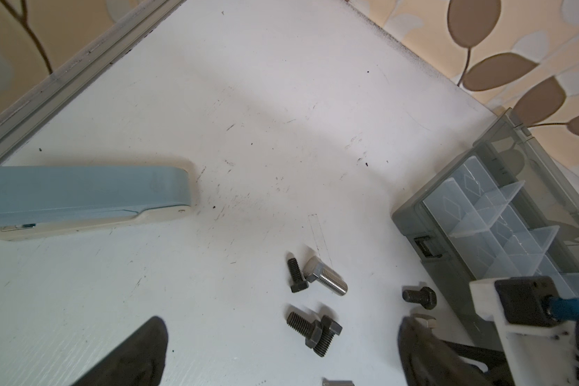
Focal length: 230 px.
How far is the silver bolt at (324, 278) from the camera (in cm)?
25.9
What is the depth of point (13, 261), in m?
0.195
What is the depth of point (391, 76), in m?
0.405
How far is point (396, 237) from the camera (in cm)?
31.3
